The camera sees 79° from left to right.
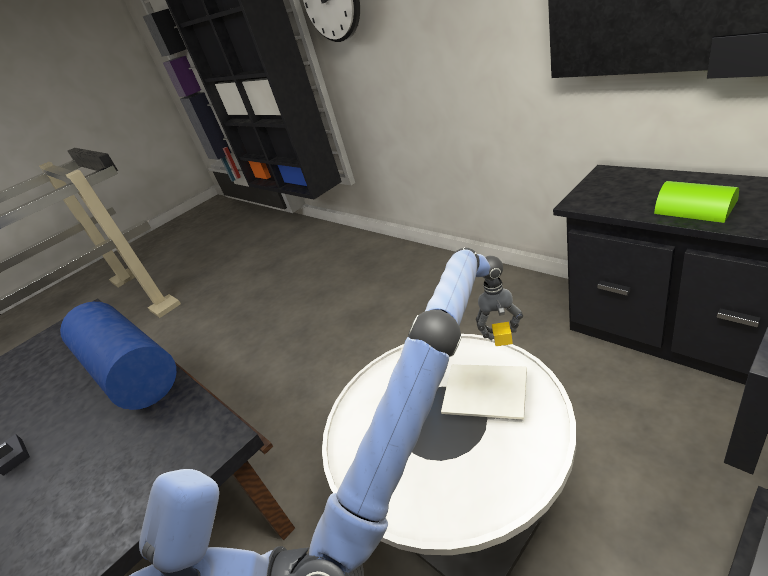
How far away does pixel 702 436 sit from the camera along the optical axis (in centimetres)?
229.5

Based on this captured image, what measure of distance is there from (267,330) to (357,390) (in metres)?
2.002

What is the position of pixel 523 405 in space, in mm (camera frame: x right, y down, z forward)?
(538, 453, 1801)

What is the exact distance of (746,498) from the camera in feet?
6.663

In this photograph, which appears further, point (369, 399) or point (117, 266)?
point (117, 266)

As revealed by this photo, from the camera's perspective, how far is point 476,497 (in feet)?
5.212

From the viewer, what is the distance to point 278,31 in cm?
349.5

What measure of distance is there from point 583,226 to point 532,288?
1.006 m

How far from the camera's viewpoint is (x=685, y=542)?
1957 millimetres

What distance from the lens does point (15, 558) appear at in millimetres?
1786

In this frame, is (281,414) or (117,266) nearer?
(281,414)

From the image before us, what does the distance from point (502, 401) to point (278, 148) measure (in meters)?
3.288

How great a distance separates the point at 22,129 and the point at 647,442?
6726 millimetres

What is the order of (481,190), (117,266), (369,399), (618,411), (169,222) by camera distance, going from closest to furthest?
(369,399)
(618,411)
(481,190)
(117,266)
(169,222)

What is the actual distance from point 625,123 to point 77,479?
10.761ft

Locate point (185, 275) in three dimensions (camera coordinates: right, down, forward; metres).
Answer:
(-2.189, -0.138, 5.150)

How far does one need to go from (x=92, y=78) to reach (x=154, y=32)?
193.9cm

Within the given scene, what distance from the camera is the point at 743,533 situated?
1828mm

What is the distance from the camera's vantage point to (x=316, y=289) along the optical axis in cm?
424.9

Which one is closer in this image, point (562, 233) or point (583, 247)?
point (583, 247)

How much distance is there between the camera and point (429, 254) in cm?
424.5

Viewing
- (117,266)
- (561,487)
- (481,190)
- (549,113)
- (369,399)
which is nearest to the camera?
(561,487)

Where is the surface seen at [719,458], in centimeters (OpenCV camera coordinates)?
(157.5, 80.0, 219.2)
